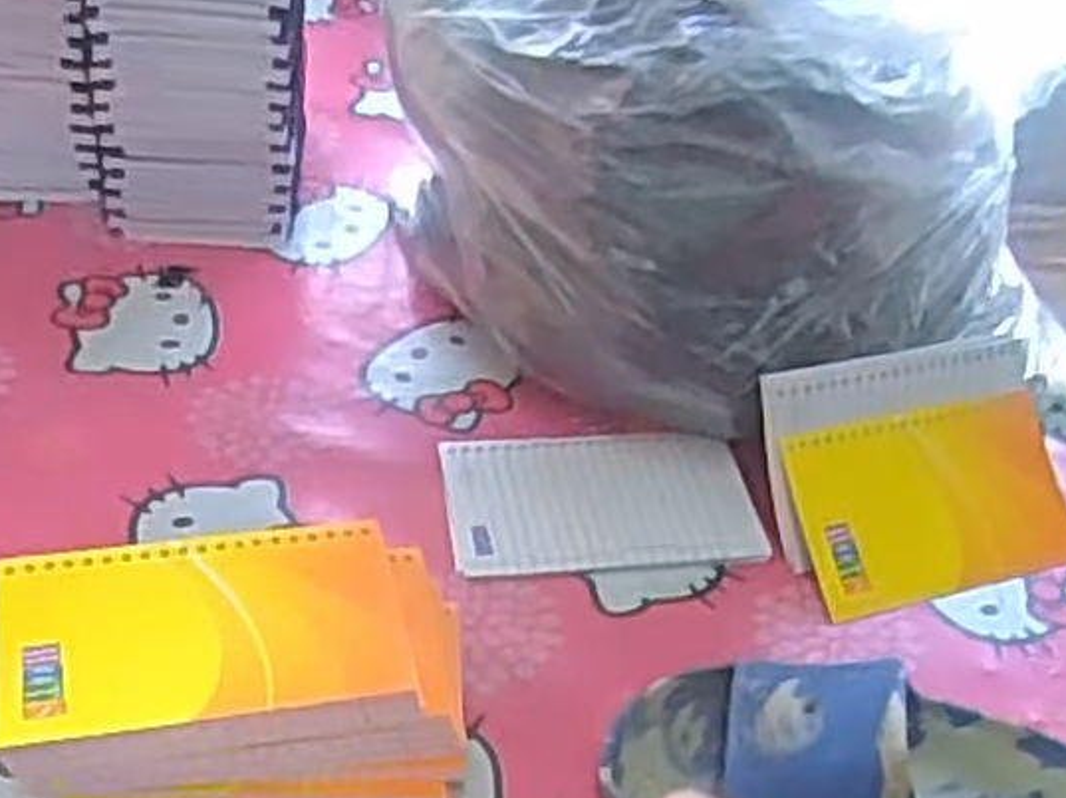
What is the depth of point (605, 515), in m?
0.60
